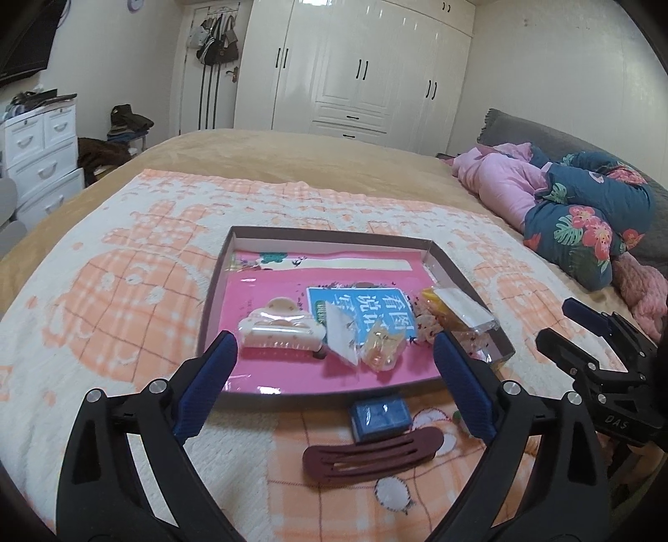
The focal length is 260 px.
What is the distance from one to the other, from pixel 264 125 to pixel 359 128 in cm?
96.1

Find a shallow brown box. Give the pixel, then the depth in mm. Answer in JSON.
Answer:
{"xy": [220, 267], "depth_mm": 256}

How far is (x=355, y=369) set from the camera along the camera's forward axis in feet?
0.718

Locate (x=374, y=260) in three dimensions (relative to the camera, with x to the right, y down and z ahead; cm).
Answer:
(5.9, -0.7, 36.7)

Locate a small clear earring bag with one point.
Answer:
(340, 331)

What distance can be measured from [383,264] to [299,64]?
2484 millimetres

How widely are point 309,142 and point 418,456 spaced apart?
1.297 meters

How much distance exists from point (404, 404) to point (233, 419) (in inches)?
5.16

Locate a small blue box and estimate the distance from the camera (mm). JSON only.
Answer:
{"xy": [379, 415], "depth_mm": 162}

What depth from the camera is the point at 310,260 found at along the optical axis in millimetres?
341

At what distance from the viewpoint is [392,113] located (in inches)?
90.25

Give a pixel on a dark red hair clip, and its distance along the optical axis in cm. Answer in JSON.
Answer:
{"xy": [372, 457], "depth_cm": 14.4}

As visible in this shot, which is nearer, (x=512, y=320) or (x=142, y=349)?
(x=142, y=349)

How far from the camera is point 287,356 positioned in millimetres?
217

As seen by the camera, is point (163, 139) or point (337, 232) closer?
point (337, 232)

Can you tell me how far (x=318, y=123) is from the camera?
228.4cm

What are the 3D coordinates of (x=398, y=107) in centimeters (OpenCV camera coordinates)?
(68.0, -164.4, 225.8)

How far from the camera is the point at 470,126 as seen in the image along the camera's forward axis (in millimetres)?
2149

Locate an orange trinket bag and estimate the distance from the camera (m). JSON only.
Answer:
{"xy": [381, 343], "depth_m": 0.216}

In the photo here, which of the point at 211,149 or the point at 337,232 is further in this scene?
the point at 211,149

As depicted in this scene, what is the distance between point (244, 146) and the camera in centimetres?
90.5

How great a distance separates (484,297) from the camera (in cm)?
33.7
